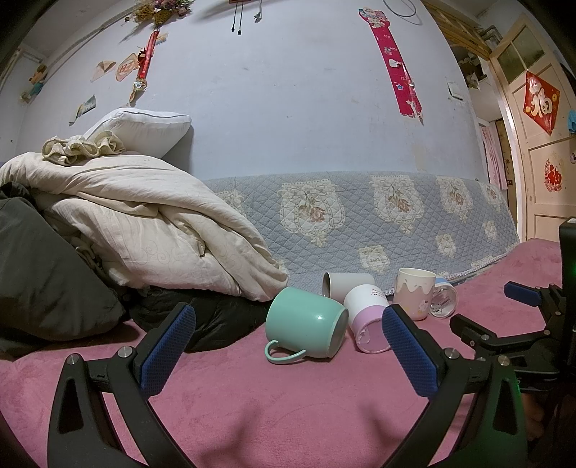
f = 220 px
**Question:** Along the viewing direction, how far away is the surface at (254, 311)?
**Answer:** 389 mm or so.

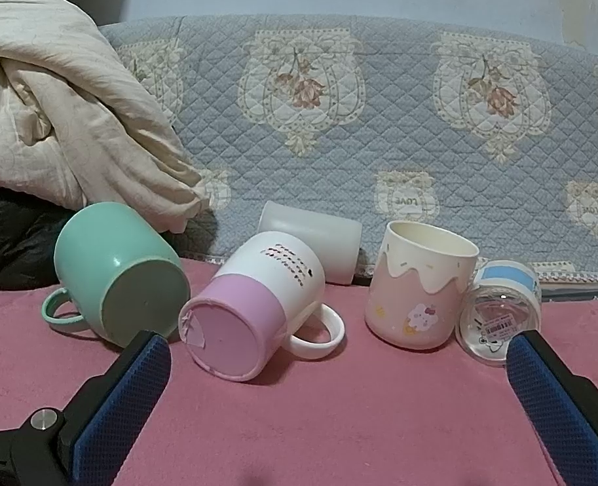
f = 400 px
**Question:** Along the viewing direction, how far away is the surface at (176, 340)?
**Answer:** 289 mm or so.

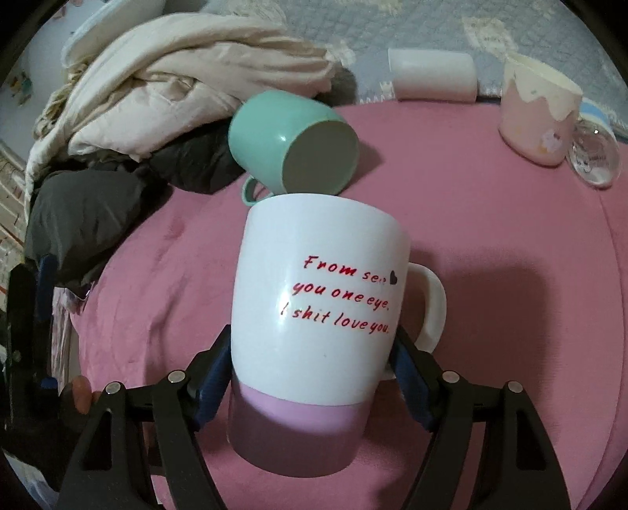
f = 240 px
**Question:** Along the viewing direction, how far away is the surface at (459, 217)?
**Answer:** 149 mm or so.

